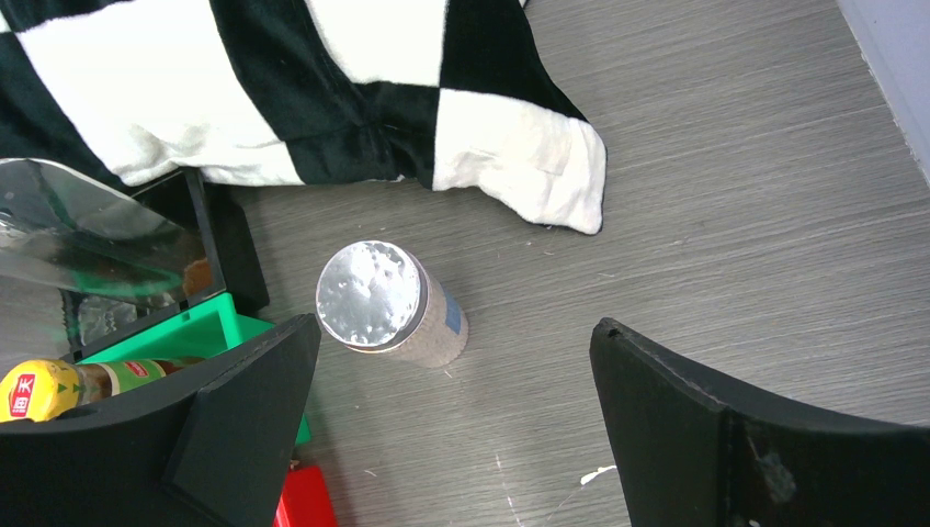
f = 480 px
What's the depth to the yellow-capped sauce bottle? Reply in plain English.
Maybe 20.8 centimeters.
Looking down from my wrist, is the yellow-capped sauce bottle off to my left? True or false?
true
